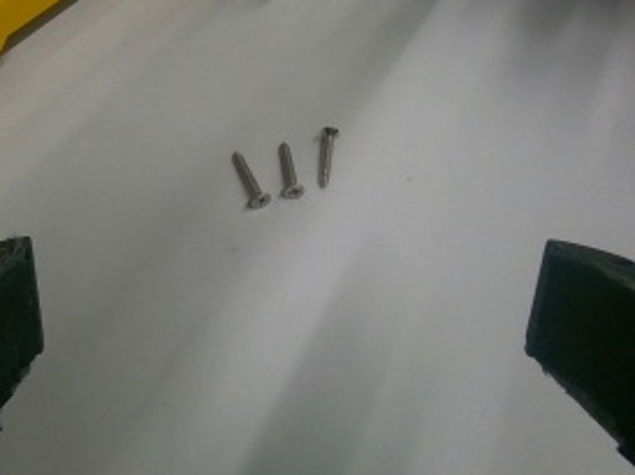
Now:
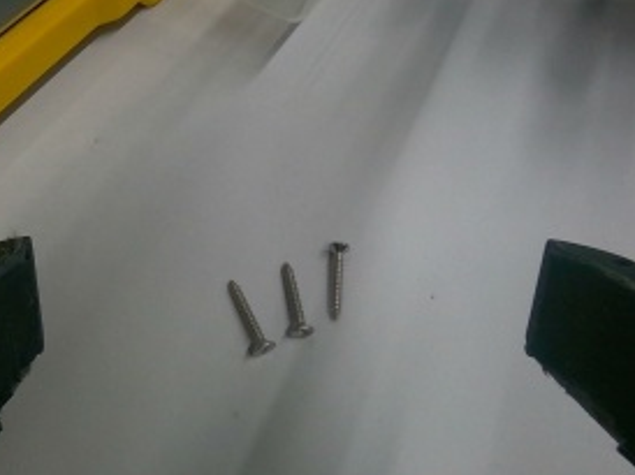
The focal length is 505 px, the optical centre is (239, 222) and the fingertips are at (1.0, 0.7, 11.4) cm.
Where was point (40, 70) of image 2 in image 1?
out of view
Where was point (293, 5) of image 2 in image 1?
out of view
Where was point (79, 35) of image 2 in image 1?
out of view
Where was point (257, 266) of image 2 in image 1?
[259, 142]
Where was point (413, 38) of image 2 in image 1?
out of view
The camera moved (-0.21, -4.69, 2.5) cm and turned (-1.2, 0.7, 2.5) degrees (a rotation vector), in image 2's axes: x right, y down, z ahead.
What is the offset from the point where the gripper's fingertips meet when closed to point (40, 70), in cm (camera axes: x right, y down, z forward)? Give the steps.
Match in image 1: out of view, so can't triangulate
Estimated depth ≈ 17.9 cm
Right of the camera = (x - centre x) * depth / focal length = (40 - 239) * 17.9 / 505 = -7.1 cm
Down from the camera = (y - centre y) * depth / focal length = (70 - 222) * 17.9 / 505 = -5.4 cm
Offset = (right, down, depth) - fingertips = (-7.1, -5.4, 17.9) - (1.0, 0.7, 11.4) = (-8.1, -6.1, 6.5) cm
Between the fingers? no
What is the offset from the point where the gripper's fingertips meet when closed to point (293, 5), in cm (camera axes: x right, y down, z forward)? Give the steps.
Match in image 1: out of view, so can't triangulate
Estimated depth ≈ 19.0 cm
Right of the camera = (x - centre x) * depth / focal length = (293 - 239) * 19.0 / 505 = 2.0 cm
Down from the camera = (y - centre y) * depth / focal length = (5 - 222) * 19.0 / 505 = -8.2 cm
Offset = (right, down, depth) - fingertips = (2.0, -8.2, 19.0) - (1.0, 0.7, 11.4) = (1.0, -8.9, 7.6) cm
Between the fingers? no
